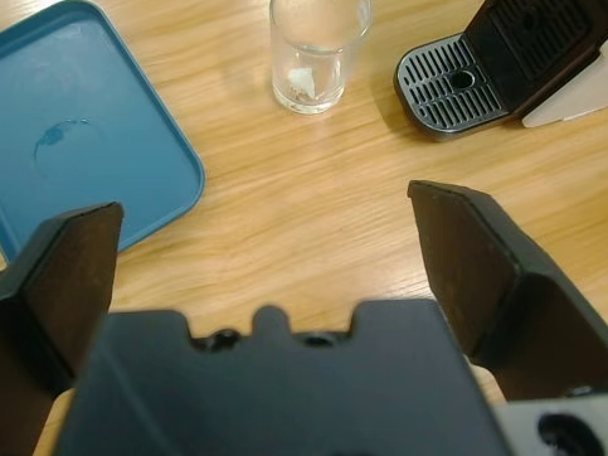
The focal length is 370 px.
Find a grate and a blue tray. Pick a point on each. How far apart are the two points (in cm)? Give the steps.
Grate: pixel (448, 96), depth ≈ 30.7 cm
Blue tray: pixel (57, 125), depth ≈ 32.7 cm
Difference in the image plane ≈ 33.4 cm
Depth difference = 32.7 − 30.7 = 2.0 cm
Straight-line distance = √(difference in the image plane² + depth difference²) = √(33.4² + 2.0²) = 33.5 cm
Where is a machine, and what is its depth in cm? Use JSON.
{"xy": [558, 45], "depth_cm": 24.5}
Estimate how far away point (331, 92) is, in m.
0.307
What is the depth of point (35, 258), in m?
0.081
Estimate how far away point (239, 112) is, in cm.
33.3
